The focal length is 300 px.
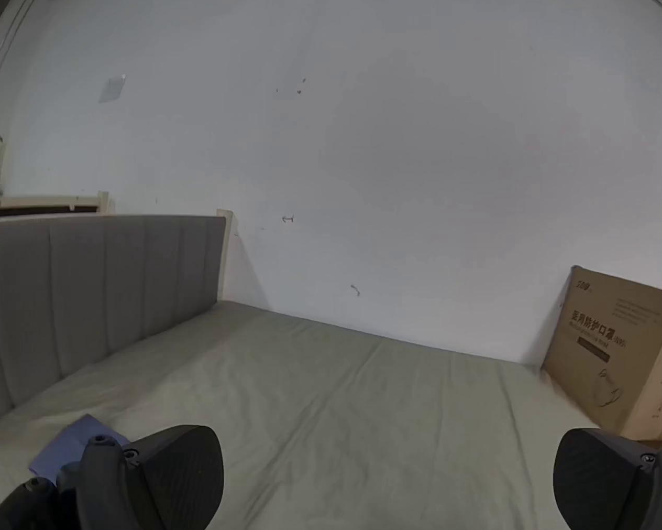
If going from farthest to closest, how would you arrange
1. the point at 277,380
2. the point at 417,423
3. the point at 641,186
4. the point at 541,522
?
1. the point at 641,186
2. the point at 277,380
3. the point at 417,423
4. the point at 541,522

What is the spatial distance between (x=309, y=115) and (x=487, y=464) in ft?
4.333

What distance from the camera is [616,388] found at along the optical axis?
22.76 inches

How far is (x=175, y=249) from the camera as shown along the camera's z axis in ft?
2.952

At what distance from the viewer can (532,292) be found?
3.488ft

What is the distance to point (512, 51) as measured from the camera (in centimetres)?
94.7

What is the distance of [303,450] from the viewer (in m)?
0.492

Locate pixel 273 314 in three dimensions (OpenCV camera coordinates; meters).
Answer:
(-0.246, 0.202, 1.230)

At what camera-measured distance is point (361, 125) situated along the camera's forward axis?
1122 millimetres

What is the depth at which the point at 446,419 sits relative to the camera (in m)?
0.644

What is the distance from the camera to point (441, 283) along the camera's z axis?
113.5cm

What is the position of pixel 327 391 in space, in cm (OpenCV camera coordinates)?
(-1.7, 32.2, 72.1)

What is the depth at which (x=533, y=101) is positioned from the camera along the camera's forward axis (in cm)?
96.1

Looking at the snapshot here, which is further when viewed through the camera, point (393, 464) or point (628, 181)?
point (628, 181)

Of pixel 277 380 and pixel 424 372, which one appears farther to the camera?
pixel 424 372

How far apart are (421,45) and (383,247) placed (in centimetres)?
91.6

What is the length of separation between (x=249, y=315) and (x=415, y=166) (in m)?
0.877

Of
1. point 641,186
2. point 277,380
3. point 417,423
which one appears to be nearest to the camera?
point 417,423

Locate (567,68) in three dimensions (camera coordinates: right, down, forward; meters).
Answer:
(1.042, -0.977, 0.888)

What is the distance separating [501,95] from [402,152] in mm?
522

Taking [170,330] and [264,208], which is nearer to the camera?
[170,330]

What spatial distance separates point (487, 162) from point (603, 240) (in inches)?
26.49

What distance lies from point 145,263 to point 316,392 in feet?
1.960
